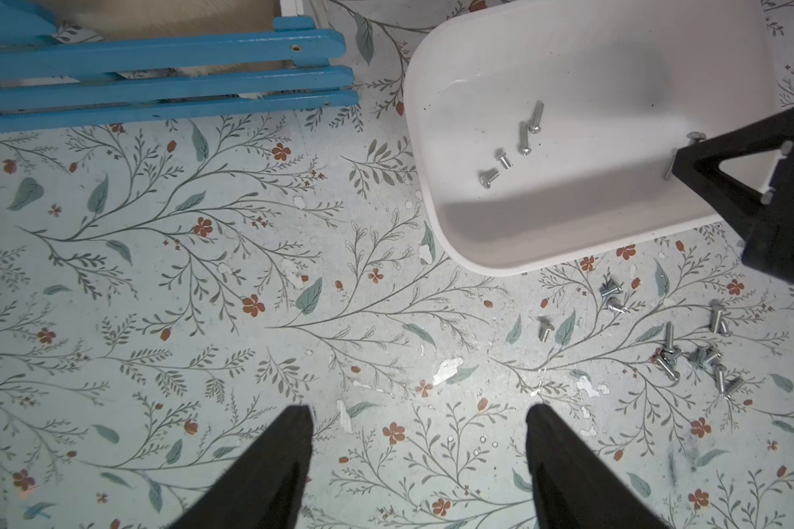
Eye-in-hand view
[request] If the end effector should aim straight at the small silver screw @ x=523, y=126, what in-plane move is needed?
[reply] right: 82 mm and up: 47 mm
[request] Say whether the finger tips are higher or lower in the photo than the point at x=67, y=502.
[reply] higher
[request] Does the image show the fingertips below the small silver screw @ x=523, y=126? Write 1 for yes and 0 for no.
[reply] 1
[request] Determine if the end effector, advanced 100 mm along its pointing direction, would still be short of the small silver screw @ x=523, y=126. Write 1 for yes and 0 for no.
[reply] 1
